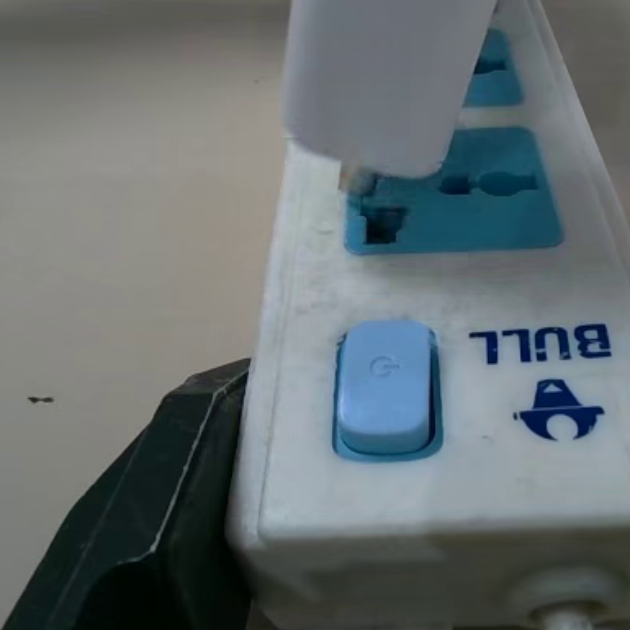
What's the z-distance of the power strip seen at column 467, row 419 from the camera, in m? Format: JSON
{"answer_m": 0.072}
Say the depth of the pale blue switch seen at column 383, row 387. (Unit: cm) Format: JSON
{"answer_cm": 7.3}
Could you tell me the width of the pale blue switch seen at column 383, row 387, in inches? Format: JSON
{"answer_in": 0.5}
